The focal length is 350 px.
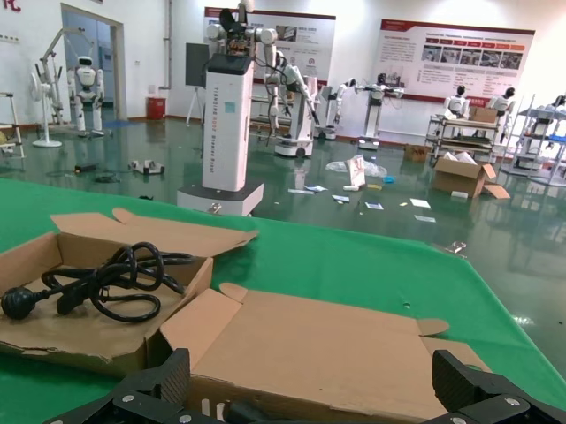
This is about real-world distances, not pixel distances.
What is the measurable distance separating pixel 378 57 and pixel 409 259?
21.366 feet

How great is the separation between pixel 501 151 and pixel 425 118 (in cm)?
141.3

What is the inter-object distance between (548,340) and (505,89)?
18.884ft

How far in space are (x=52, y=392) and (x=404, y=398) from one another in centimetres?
31.9

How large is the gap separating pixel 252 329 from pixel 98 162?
441.1 cm

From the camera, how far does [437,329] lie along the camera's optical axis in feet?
1.492

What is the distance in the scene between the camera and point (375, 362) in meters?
0.358

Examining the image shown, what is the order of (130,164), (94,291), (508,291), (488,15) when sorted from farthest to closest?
(488,15) → (130,164) → (508,291) → (94,291)

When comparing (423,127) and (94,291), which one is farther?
(423,127)

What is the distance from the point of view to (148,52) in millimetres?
6361

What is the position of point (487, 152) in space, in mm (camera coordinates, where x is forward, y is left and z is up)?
(5654, -3336, 1017)

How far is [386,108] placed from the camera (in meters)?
6.445

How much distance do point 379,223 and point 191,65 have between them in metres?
5.260

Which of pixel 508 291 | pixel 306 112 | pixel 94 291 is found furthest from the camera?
pixel 306 112

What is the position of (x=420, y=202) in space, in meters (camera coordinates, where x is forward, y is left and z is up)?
(3.915, -1.534, 0.129)

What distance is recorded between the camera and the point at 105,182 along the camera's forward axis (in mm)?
3507

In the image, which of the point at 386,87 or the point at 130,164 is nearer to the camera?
the point at 130,164

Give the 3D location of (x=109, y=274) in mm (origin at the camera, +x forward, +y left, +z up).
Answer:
(389, 199, -68)

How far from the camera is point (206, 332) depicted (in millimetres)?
357

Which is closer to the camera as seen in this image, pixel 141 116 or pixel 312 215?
pixel 312 215

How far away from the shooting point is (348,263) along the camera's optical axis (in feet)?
2.052

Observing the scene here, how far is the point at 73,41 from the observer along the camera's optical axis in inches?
208.69

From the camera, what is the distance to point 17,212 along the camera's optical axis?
68.9 centimetres
